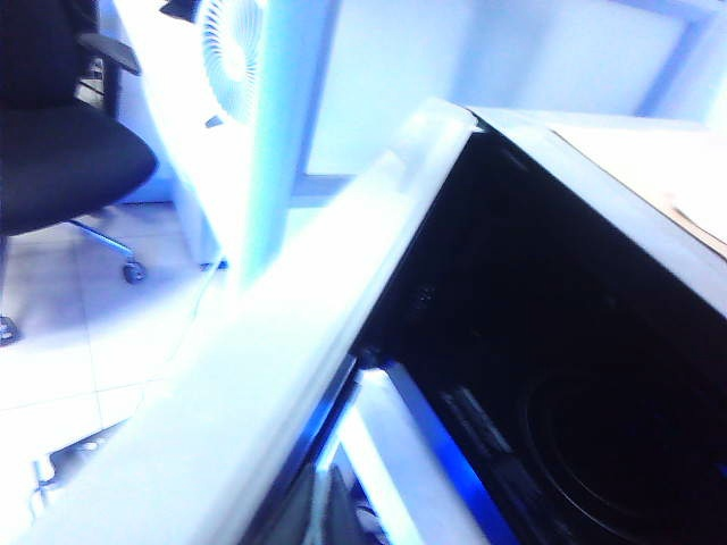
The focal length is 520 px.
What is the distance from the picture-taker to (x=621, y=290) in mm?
253

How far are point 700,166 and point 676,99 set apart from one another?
521 mm

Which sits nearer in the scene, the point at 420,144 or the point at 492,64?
the point at 420,144

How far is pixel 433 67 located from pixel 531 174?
330mm

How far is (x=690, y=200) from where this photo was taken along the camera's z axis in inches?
11.68

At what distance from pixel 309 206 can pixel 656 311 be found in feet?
1.39

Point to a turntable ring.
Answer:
(613,444)

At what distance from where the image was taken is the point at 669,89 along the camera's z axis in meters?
0.77

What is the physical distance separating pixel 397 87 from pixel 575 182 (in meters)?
0.34

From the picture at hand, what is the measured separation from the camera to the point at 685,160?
1.157ft

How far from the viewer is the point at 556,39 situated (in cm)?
61.7

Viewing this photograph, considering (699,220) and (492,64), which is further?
(492,64)

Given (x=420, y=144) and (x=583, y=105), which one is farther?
(x=583, y=105)

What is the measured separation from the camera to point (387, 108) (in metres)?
0.58

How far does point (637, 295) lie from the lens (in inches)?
9.70

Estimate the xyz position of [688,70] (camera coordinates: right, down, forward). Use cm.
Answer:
(46.5, -29.1, 75.5)

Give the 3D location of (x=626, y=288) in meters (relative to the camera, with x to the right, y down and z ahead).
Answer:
(0.124, 0.009, 0.251)

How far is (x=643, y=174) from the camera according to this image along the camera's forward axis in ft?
1.01
